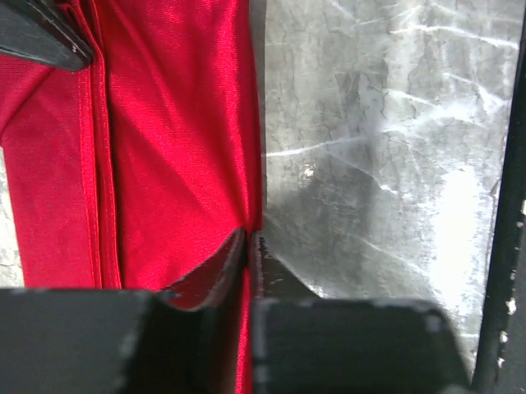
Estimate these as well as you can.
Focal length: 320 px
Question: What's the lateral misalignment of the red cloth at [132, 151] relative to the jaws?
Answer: Roughly 6.1cm to the left for the red cloth at [132, 151].

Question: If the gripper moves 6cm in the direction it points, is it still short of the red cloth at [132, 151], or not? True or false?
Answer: false

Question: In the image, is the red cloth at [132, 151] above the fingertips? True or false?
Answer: True.

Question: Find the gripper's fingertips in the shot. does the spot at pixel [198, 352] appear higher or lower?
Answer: The spot at pixel [198, 352] is lower in the shot.

